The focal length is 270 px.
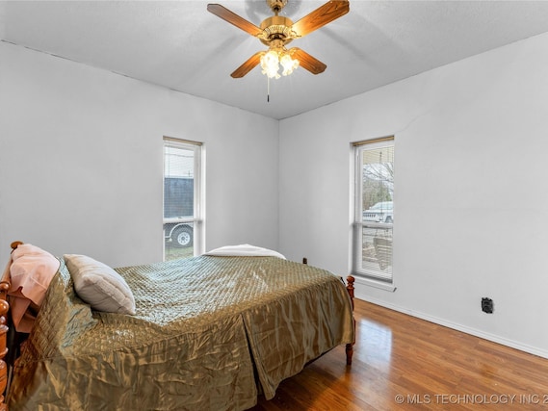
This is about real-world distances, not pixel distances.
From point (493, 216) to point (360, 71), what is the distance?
1958 mm

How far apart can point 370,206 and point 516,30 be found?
214 cm

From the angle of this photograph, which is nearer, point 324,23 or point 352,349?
point 324,23

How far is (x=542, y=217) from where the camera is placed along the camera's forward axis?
243 cm

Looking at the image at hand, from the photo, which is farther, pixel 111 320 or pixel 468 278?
pixel 468 278

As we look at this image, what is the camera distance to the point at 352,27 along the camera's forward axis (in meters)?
2.26

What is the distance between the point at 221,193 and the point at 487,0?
329 cm

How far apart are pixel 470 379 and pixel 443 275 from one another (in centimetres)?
111

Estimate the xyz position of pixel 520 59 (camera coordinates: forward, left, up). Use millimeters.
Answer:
(2517, -2170, 1294)

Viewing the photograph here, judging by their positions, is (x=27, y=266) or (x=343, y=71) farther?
(x=343, y=71)

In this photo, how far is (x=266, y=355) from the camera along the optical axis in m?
1.60

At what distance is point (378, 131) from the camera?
3.47 metres

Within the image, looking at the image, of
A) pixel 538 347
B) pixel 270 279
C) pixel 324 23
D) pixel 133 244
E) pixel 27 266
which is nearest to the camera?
pixel 27 266

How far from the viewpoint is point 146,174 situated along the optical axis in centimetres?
323

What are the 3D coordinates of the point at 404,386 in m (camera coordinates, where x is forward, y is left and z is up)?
(1.98, -0.91, -1.28)

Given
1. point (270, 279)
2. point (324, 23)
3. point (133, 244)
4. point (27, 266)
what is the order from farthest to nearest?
point (133, 244) → point (270, 279) → point (324, 23) → point (27, 266)

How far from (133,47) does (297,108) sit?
2.34m

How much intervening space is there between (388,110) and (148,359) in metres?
3.44

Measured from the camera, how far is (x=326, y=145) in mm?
4047

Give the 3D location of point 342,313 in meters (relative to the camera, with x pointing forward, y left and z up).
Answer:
(2.18, -0.53, -0.85)

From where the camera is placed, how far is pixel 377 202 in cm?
366

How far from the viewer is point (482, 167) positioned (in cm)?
273

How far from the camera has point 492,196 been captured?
8.81 feet
